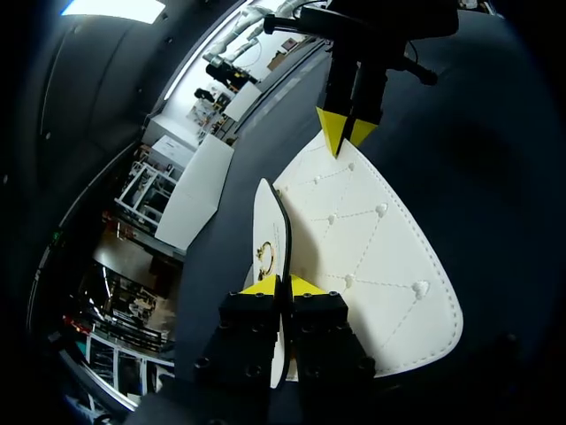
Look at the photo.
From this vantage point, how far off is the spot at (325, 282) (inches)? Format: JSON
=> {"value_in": 4.3}
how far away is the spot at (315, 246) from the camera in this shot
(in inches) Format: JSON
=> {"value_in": 4.9}
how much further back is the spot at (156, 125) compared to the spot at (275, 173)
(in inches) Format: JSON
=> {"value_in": 146.9}
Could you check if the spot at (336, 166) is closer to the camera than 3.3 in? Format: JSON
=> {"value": false}
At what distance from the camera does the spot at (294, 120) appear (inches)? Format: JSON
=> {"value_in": 16.7}
